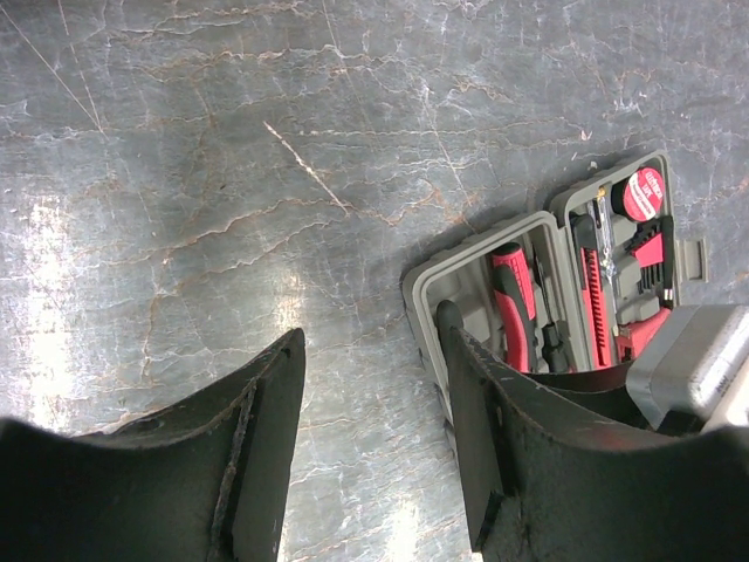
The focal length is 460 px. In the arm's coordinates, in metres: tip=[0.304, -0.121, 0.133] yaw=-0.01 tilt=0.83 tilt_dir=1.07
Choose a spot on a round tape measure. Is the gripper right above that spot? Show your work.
Round tape measure: at (643, 193)
Spot straight below the gripper: (276, 286)
Offset right in the image: about 0.287 m
Offset up in the image: about 0.055 m
Image right, in the arm's axes = (cos(yaw), sin(yaw)) = (cos(-0.01), sin(-0.01)) = (1.000, -0.010)
Image up, in the arm's axes = (-sin(yaw), cos(yaw)) = (0.010, 1.000)
Move = offset right * image right + offset up * image up = 0.287 * (1.000, -0.010) + 0.055 * (0.010, 1.000) = (0.288, 0.052) m
Goal = tip + move = (0.304, -0.121) + (0.288, 0.052) = (0.592, -0.069) m
Length of the move = sqrt(0.288^2 + 0.052^2) = 0.293 m
Lined up (within 0.02 m)? 0.293 >= 0.02, so no
